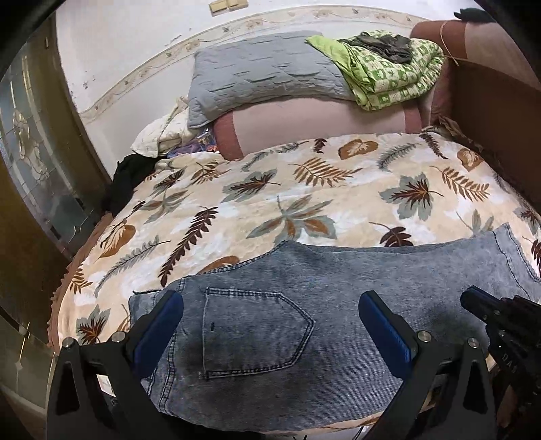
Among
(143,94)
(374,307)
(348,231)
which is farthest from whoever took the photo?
(143,94)

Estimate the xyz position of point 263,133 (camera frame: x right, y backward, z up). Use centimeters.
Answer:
(-2.0, -66.2, 34.4)

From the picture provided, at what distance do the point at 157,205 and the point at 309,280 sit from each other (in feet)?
1.63

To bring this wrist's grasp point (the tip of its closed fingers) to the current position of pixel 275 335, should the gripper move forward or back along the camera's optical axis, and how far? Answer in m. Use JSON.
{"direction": "forward", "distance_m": 0.081}

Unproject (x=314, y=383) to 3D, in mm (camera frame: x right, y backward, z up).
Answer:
(45, -164, -150)

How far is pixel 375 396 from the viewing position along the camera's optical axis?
13.6 cm

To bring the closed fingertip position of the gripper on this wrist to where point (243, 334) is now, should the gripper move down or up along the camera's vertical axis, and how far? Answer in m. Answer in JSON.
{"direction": "down", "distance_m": 0.079}

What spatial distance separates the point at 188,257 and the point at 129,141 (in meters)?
1.06

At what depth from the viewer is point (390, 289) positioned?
8.56 inches

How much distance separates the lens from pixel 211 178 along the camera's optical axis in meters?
0.61

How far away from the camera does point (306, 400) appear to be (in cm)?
15.0

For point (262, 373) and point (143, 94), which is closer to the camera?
point (262, 373)

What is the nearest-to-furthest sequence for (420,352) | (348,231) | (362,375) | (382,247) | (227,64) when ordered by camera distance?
(420,352), (362,375), (382,247), (348,231), (227,64)

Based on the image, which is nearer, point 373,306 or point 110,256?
point 373,306

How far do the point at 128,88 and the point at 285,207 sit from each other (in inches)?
44.21

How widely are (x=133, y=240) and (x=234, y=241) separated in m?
0.30

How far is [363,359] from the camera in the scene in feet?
0.56

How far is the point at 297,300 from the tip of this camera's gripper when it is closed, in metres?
0.13

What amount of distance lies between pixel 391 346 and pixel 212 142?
80.1 centimetres

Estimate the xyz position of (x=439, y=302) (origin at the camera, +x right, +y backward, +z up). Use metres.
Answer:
(0.208, -0.179, -0.085)

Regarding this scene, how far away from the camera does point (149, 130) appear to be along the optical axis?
68.6cm

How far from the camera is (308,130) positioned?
0.64 meters

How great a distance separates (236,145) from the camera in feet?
2.27

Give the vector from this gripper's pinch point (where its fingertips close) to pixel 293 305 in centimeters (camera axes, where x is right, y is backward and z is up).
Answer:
(2.9, -11.0, -5.4)

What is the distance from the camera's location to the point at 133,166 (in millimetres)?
694

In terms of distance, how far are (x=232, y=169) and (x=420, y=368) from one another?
65.4cm
